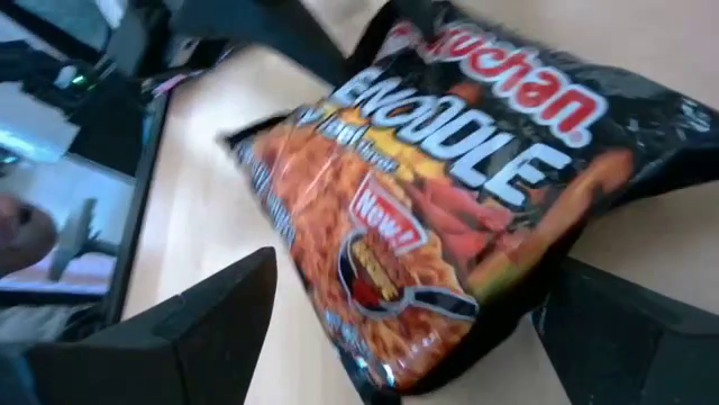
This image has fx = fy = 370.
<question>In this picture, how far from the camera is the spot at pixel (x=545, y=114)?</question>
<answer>3.5 inches or so.</answer>
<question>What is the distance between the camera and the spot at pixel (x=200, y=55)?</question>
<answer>7.2 inches or so.</answer>
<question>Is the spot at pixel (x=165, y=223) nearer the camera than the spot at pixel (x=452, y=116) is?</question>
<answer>no</answer>
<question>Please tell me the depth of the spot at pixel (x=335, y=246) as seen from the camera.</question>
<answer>Approximately 4.2 inches.</answer>
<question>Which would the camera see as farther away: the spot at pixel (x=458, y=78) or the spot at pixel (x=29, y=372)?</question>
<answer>Probably the spot at pixel (x=458, y=78).</answer>
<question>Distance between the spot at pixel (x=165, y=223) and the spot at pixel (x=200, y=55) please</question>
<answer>Around 5.5 inches, point to point.</answer>
